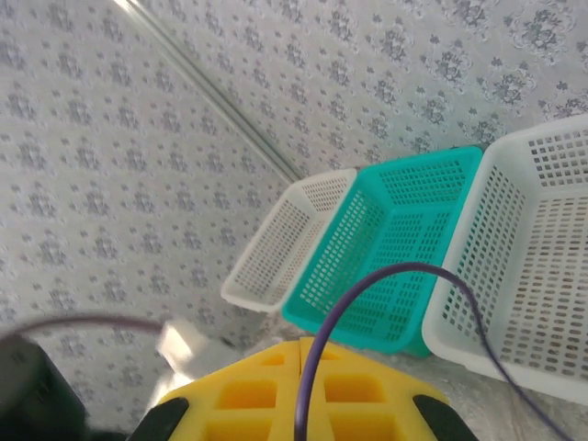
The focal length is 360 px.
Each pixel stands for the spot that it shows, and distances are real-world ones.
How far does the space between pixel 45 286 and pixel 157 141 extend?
0.346m

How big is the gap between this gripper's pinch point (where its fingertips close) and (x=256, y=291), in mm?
776

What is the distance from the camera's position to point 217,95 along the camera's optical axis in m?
0.819

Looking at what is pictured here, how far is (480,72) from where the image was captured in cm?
49.4

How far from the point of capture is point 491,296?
0.464m

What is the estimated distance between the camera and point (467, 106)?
548 millimetres

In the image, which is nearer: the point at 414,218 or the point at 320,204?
the point at 414,218

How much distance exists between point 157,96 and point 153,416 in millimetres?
805

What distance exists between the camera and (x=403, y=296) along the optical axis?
59.1 cm

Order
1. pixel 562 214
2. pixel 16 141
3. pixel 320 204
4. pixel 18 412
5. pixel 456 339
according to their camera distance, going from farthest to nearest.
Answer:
pixel 320 204, pixel 16 141, pixel 562 214, pixel 456 339, pixel 18 412

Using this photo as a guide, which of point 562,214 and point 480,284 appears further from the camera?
point 562,214

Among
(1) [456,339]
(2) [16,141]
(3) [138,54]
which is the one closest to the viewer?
(1) [456,339]

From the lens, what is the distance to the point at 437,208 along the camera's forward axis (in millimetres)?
663

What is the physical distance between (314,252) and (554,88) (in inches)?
16.76

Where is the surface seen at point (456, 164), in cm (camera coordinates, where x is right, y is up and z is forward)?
(26.5, 9.2, 58.9)

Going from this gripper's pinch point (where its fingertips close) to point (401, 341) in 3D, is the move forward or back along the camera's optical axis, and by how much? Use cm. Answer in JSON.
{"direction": "forward", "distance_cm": 32.8}

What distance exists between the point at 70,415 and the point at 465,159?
581mm

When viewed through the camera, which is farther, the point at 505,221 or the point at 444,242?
the point at 505,221

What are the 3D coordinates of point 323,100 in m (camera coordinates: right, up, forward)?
(0.055, 0.232, 0.691)

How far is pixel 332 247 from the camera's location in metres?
0.675

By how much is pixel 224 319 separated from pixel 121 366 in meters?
0.229

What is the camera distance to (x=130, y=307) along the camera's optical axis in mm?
709

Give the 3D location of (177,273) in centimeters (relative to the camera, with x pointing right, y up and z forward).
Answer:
(-25.3, -11.3, 77.1)

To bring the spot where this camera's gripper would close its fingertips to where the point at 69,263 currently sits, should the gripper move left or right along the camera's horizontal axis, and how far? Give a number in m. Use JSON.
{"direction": "left", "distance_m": 0.414}

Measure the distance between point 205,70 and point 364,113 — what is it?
376 millimetres

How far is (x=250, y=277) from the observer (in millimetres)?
852

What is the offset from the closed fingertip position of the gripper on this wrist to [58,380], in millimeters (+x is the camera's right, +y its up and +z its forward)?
(-129, -51, 99)
